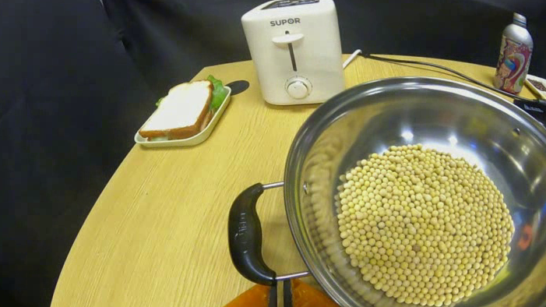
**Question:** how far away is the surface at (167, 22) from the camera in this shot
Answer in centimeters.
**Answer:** 51 centimeters

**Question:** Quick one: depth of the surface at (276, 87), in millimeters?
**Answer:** 318 millimeters

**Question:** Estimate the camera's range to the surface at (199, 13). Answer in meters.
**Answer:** 0.49 meters

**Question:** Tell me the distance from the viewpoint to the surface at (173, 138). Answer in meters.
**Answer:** 0.32 meters

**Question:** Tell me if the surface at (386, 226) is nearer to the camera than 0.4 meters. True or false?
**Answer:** True

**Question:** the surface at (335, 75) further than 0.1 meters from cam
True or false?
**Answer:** True

